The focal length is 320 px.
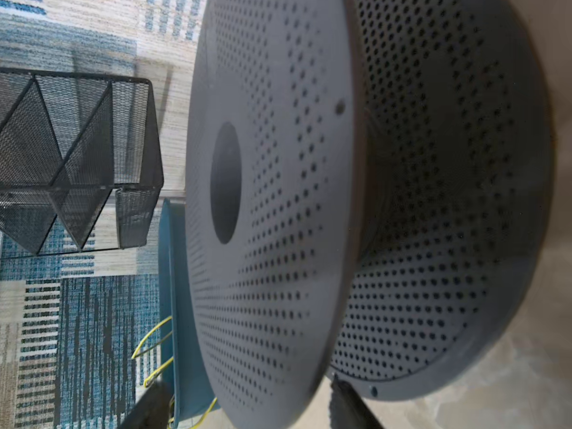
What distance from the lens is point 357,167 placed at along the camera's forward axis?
6.6cm

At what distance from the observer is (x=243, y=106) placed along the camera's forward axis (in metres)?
0.12

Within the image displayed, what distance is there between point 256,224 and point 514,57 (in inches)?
3.54

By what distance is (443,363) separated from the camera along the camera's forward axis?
12.1 centimetres

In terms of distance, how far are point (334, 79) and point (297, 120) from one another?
17 millimetres

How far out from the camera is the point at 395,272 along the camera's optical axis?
144 millimetres

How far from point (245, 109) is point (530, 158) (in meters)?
0.09

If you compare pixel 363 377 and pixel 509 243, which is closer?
pixel 509 243

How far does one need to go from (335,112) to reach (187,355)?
0.30m

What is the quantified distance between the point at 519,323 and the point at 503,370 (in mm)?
16

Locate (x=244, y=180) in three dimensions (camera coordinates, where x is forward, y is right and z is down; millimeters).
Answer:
(124, -17, -12)

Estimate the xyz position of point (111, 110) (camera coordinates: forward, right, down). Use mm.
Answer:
(366, -211, -117)

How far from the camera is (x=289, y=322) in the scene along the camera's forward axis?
0.288 feet

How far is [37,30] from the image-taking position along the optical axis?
301 mm

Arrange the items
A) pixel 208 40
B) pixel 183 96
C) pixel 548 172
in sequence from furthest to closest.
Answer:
1. pixel 183 96
2. pixel 208 40
3. pixel 548 172

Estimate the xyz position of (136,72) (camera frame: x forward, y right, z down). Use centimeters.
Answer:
(37.3, -18.3, -16.2)

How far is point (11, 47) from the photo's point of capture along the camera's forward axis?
312 millimetres

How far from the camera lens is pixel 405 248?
0.14m

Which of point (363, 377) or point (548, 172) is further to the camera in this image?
point (363, 377)

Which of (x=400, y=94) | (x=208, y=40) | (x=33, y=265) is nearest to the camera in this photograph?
(x=400, y=94)

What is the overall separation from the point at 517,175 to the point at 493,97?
0.02 meters

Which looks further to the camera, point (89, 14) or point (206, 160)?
point (89, 14)

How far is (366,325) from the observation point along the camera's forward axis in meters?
0.16
